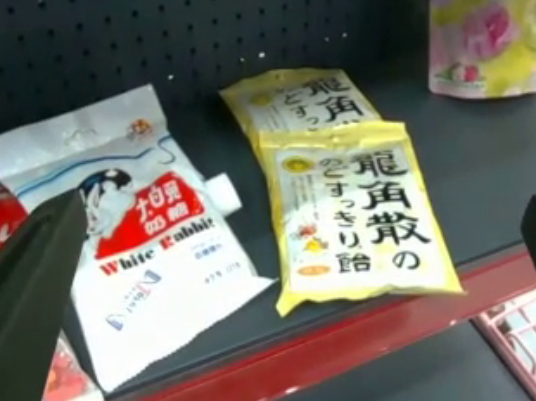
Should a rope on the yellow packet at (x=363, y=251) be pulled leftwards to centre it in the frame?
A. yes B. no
A.
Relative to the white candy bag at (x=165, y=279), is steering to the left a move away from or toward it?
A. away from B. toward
B.
